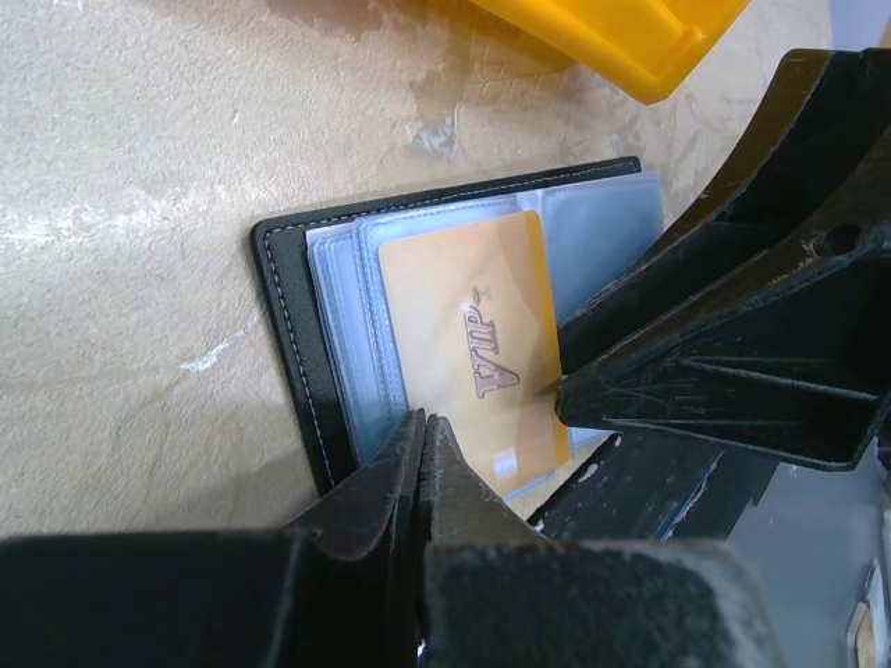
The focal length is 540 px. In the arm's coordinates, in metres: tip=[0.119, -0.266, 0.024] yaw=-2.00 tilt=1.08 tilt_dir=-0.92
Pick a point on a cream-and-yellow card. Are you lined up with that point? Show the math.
Cream-and-yellow card: pixel (468, 285)
Going straight down, the gripper lands at: (392, 423)
Error right in the image ≈ 0.011 m
Error up in the image ≈ 0.039 m
Image right, in the arm's axes = (cos(yaw), sin(yaw)) = (cos(-2.00), sin(-2.00)) = (-0.416, -0.909)
Image up, in the arm's axes = (-sin(yaw), cos(yaw)) = (0.909, -0.416)
Move = error right × image right + error up × image up = 0.011 × (-0.416, -0.909) + 0.039 × (0.909, -0.416) = (0.031, -0.026) m
Goal = tip + move = (0.119, -0.266) + (0.031, -0.026) = (0.150, -0.292) m
Distance to move = √(0.031² + (-0.026)²) = 0.040 m
Lined up (within 0.02 m)? 0.040 ≥ 0.02, so no
